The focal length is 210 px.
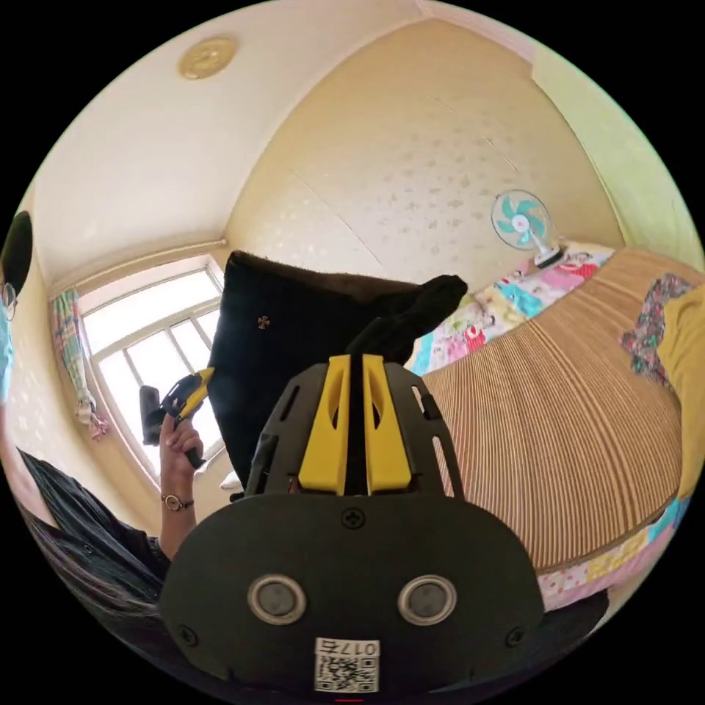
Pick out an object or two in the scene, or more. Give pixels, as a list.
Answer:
- window (154, 352)
- small fan (521, 220)
- floral cloth (653, 308)
- striped brown mat (558, 411)
- black pants (294, 345)

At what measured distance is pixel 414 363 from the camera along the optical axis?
1.089m
